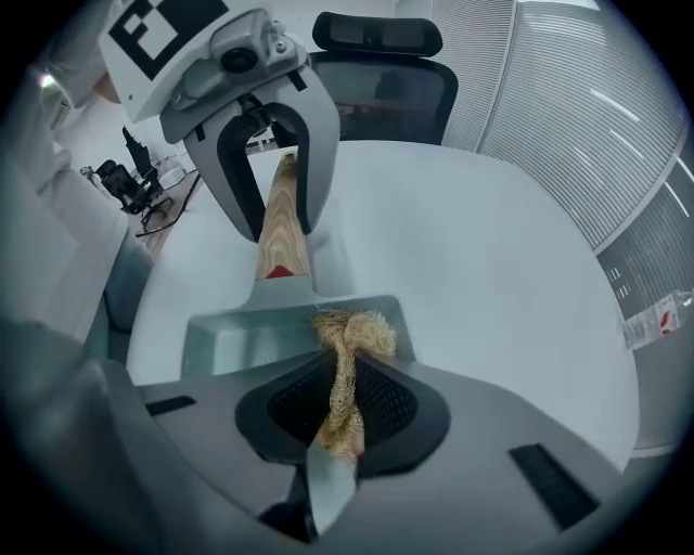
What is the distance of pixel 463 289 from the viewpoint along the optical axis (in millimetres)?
137

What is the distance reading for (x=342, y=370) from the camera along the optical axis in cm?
10.0

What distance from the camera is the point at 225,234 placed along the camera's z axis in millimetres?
177

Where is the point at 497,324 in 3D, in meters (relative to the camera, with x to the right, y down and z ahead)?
(0.135, 0.047, 0.117)

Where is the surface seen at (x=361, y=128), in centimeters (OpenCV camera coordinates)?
(3.4, -41.0, 37.4)

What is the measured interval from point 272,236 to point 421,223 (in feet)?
0.52

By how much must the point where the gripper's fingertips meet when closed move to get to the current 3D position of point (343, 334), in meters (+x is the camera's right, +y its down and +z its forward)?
(0.002, -0.008, 0.011)

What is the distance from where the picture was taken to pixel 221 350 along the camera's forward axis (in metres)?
0.11

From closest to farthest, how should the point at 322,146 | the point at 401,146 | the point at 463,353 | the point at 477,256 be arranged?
the point at 322,146 < the point at 463,353 < the point at 477,256 < the point at 401,146

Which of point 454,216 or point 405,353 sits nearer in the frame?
point 405,353

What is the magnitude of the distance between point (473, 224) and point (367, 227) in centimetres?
14.4

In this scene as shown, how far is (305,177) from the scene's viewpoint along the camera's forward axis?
95 millimetres

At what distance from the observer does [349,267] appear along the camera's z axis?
0.499 feet

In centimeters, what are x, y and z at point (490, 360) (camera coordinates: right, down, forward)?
(11.7, 7.2, 10.2)

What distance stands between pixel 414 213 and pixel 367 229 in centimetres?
6.9

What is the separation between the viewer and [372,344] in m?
0.11

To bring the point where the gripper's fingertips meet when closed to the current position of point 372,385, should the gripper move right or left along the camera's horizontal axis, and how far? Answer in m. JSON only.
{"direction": "right", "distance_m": 0.019}

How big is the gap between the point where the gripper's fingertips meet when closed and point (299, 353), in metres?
0.03

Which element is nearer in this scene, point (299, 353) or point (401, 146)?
point (299, 353)

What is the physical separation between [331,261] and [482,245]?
0.581ft

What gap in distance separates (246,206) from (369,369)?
13.3 cm

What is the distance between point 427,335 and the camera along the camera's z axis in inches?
4.69

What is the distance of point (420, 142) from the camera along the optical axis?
39.6cm

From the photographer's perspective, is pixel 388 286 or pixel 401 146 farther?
pixel 401 146

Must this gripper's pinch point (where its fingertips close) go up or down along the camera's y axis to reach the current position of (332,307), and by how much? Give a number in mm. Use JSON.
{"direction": "up", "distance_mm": 28}

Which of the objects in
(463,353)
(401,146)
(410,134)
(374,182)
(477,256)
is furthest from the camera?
(410,134)

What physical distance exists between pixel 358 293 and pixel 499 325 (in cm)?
13.6
